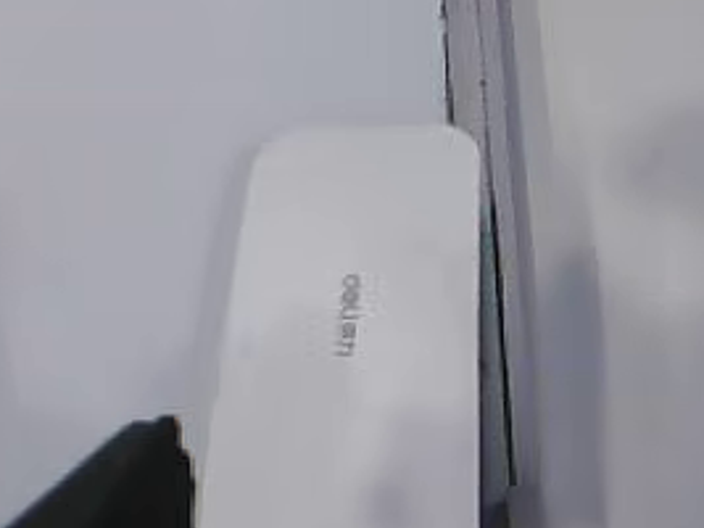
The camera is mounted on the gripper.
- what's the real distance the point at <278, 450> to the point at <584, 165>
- approx 143 mm
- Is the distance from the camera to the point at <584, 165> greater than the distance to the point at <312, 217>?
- yes
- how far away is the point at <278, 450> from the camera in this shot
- Roughly 307 mm from the viewpoint.
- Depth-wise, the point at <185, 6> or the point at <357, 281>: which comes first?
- I'd say the point at <357, 281>.
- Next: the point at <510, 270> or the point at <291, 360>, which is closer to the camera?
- Pretty sure it's the point at <291, 360>.
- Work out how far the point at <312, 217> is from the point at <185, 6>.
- Best guess: 140 mm.
